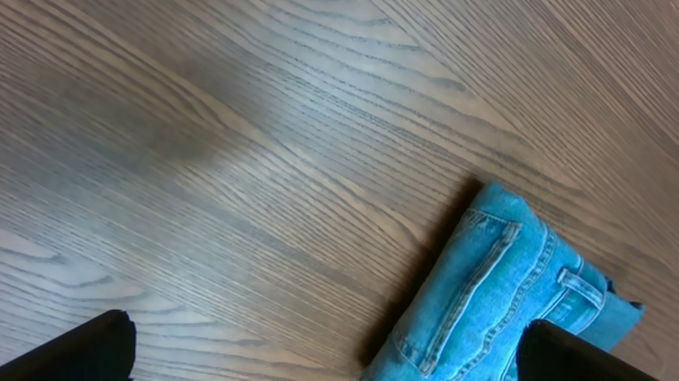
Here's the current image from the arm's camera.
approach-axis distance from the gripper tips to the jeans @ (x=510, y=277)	204 mm
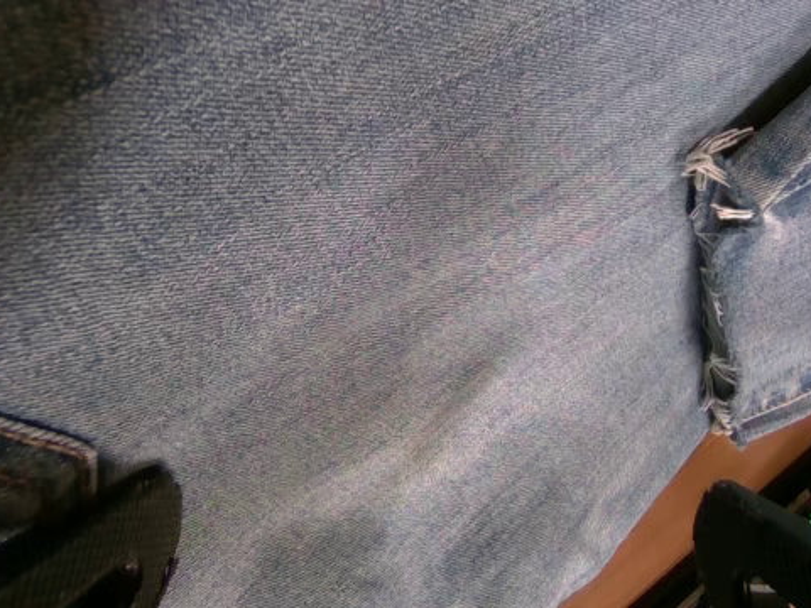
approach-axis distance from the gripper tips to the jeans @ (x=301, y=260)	17 mm
